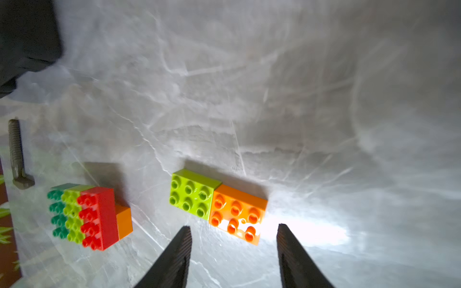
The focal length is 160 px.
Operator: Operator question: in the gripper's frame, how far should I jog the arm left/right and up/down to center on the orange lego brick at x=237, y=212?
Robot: right by 0.7 cm; down by 2.6 cm
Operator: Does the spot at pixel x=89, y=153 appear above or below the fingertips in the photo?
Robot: above
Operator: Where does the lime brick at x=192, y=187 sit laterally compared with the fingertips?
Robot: left by 3.6 cm
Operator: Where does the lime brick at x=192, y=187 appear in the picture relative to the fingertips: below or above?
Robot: above
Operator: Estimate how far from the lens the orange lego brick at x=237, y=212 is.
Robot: about 14.2 cm
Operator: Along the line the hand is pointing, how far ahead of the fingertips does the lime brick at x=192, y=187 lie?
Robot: about 5.8 cm
